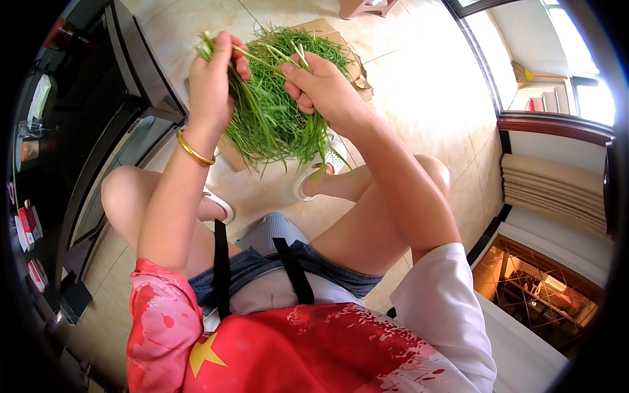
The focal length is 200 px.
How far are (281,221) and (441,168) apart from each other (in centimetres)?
54.7

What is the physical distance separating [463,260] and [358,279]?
21.4cm

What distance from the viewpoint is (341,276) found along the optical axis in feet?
1.24

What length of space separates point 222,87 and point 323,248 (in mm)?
354

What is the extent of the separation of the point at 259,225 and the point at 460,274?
25.29 inches

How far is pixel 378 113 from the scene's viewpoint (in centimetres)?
75.6

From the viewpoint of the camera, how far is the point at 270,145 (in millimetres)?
668

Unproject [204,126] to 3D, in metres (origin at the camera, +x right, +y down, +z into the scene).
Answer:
(-0.122, -0.069, 0.192)

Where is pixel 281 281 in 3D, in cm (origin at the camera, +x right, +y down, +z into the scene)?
(-6.0, 16.9, 33.6)

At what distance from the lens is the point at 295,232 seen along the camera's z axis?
0.68 metres

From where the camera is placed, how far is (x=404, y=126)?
789 millimetres

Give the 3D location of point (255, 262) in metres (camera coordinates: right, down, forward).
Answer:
(-0.125, 0.157, 0.395)

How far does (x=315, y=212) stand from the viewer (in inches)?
30.39

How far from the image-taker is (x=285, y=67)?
8.27 inches

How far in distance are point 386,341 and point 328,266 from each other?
0.764ft

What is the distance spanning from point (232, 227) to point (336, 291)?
499mm

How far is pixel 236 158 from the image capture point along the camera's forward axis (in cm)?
65.0

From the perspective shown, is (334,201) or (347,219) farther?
(334,201)

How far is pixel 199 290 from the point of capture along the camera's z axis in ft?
0.93
